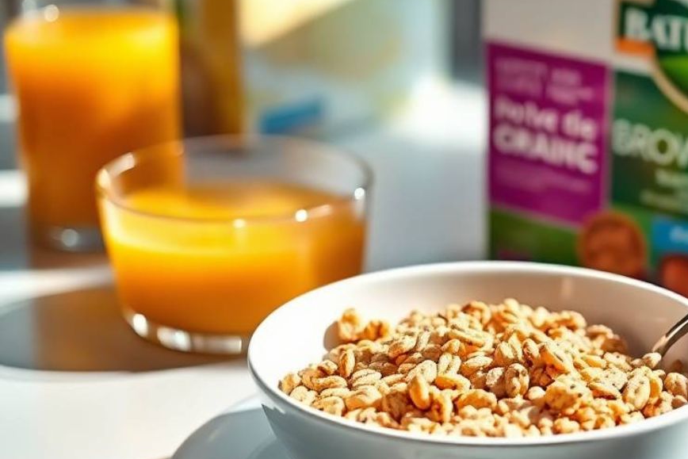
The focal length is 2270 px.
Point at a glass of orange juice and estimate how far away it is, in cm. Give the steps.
Pixel: (227, 233)
Opposite edges: (113, 265), (368, 191)
Size in the image = sqrt((368 - 113)**2 + (265 - 191)**2) = 266 px
Real size ~ 10.3 cm
Depth = focal length * real size / size in the image = 2270 * 10.3 / 266 = 87.9 cm
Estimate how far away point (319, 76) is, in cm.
112.3
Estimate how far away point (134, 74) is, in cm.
99.6
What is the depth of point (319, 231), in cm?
87.8
